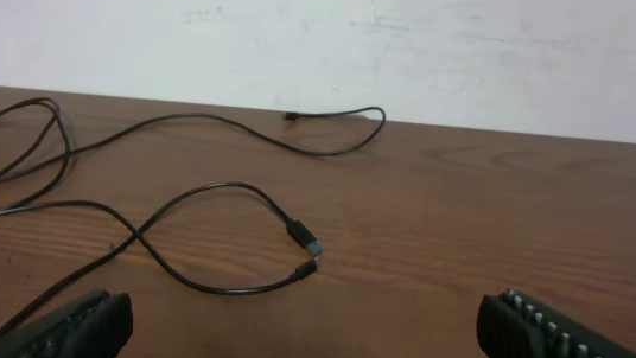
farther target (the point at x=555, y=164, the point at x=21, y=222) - The point at x=555, y=164
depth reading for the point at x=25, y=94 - 582 mm
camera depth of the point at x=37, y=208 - 361 mm
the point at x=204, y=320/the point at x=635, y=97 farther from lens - The point at x=635, y=97
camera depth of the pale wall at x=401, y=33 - 546 mm
